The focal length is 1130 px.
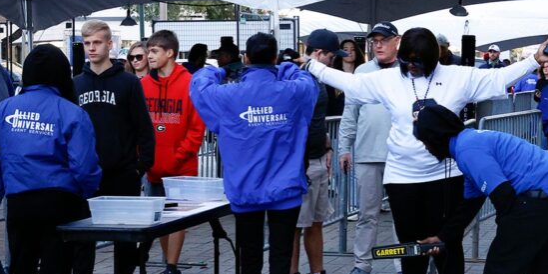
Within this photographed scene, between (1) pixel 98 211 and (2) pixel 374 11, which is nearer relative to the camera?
(1) pixel 98 211

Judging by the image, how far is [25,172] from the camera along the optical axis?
594cm

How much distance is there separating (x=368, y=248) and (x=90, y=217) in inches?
113

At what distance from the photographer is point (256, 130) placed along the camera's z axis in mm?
6375

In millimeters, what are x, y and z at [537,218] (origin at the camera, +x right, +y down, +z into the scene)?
(1311, 405, 5620)

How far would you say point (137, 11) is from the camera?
135ft

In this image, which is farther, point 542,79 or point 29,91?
point 542,79

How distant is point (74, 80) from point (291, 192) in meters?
2.07

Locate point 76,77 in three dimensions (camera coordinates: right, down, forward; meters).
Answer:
(-1.39, -0.42, 7.92)

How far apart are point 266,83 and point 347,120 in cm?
229

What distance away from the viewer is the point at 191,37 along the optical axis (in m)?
22.1

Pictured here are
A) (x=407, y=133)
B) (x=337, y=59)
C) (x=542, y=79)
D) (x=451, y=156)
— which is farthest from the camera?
(x=542, y=79)

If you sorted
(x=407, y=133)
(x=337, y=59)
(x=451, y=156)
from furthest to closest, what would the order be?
(x=337, y=59) → (x=407, y=133) → (x=451, y=156)

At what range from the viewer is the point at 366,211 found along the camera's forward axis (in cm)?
841

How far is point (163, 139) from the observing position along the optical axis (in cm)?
841

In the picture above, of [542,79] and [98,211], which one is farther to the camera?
[542,79]

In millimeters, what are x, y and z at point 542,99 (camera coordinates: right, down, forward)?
(3065, -427, 12902)

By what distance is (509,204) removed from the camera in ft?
18.4

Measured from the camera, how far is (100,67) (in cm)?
770

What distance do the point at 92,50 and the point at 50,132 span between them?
1.81 m

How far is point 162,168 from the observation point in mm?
8372

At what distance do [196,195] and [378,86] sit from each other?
1309mm

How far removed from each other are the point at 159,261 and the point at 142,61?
1740mm
